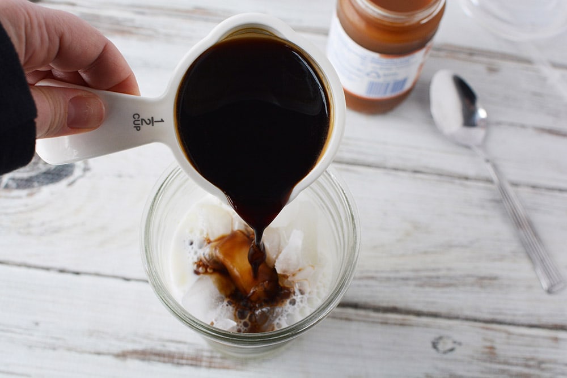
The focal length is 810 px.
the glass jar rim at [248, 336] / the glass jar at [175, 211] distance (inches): 3.6
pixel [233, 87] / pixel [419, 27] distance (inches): 4.8
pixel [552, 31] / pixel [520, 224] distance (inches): 4.9
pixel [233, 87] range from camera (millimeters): 316
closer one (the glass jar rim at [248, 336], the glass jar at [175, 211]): glass jar rim
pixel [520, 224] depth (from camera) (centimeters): 44.2
